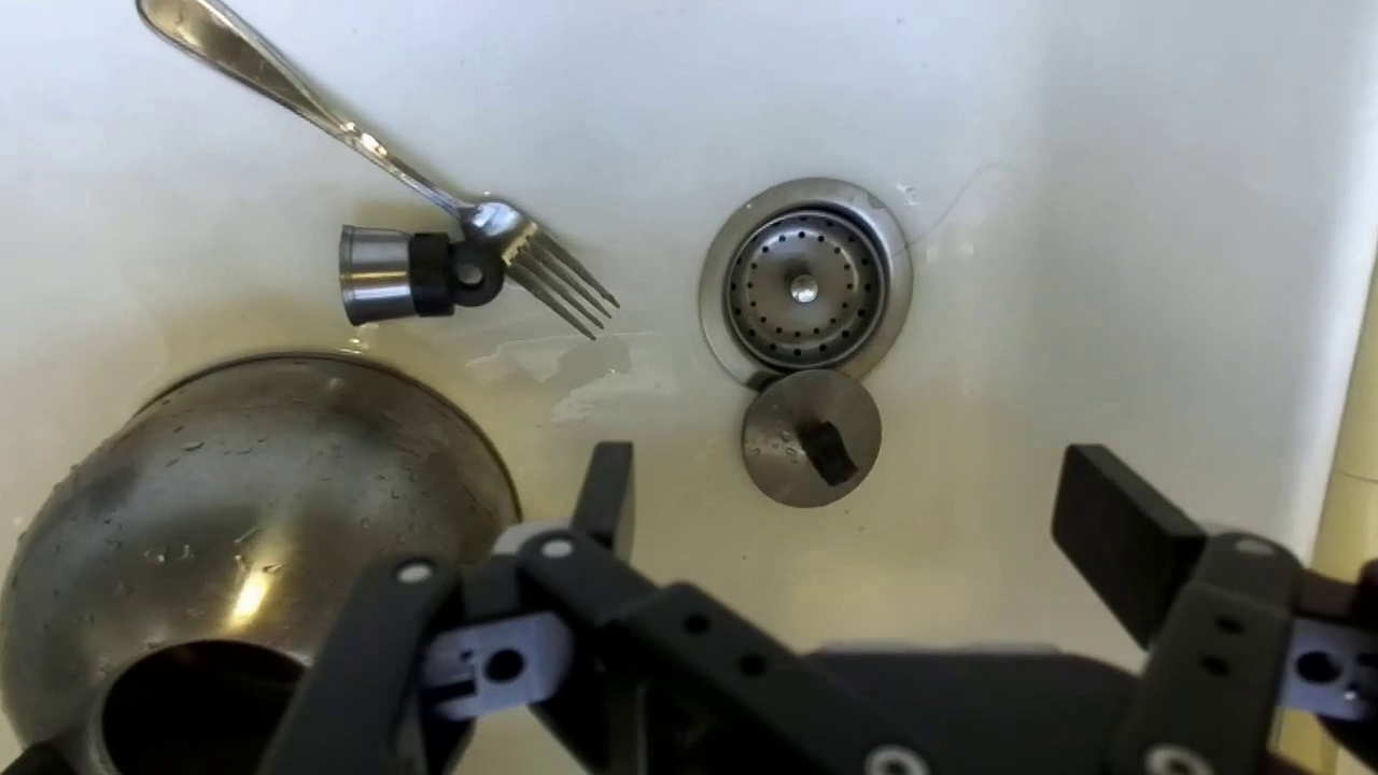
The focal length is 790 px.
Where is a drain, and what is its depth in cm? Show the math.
Pixel: (805, 281)
Edge pixels: (700, 291), (910, 270)
Size in pixels = √((910 - 700)² + (291 - 270)²) = 211 px
Real size ≈ 10.8 cm
Distance from the camera = focal length · real size / size in pixels = 790 · 10.8 / 211 = 40.4 cm
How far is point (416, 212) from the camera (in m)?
0.344
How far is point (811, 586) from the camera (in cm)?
44.9
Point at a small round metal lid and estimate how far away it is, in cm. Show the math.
Pixel: (811, 426)
Edge pixels: (742, 438), (881, 438)
Size in pixels = 881 - 742 = 139 px
Real size ≈ 7.4 cm
Distance from the camera = focal length · real size / size in pixels = 790 · 7.4 / 139 = 42.1 cm
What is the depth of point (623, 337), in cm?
38.2
